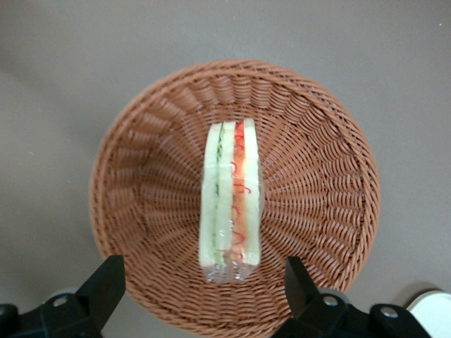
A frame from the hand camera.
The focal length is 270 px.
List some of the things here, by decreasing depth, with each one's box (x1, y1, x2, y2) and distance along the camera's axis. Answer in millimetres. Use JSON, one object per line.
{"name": "brown wicker basket", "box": [90, 60, 380, 337], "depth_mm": 314}
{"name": "wrapped sandwich", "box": [199, 119, 264, 283], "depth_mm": 226}

